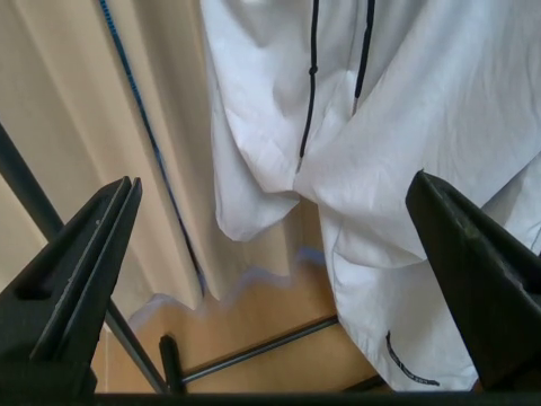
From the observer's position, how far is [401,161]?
1.190 feet

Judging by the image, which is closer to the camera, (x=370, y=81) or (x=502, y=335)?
(x=502, y=335)

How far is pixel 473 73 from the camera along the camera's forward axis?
0.918 ft

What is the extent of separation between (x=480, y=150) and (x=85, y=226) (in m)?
0.299

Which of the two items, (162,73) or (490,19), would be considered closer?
(490,19)

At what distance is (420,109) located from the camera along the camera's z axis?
0.323 metres

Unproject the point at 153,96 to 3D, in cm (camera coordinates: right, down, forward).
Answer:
(-19.4, -17.6, 58.6)

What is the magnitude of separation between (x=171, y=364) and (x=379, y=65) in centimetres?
80.3

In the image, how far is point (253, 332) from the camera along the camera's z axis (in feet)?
3.098

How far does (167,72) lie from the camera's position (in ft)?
1.866

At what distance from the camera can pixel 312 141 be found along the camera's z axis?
0.441 metres

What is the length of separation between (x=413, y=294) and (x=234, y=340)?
0.548 metres

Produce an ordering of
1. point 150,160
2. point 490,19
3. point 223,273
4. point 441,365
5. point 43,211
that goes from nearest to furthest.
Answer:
point 490,19 < point 43,211 < point 441,365 < point 150,160 < point 223,273

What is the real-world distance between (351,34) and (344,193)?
0.546 ft

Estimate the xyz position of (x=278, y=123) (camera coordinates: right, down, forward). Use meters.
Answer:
(0.009, -0.107, 0.493)

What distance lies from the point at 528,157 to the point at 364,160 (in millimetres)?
143

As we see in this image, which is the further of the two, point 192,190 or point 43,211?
point 192,190

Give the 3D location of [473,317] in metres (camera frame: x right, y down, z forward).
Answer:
(0.077, 0.043, 0.142)

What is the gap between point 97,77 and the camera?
0.580m

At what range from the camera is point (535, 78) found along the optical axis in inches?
9.73

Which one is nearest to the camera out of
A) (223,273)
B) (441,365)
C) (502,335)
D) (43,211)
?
(502,335)

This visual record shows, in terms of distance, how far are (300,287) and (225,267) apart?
232 millimetres

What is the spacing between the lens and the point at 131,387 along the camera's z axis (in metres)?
0.857
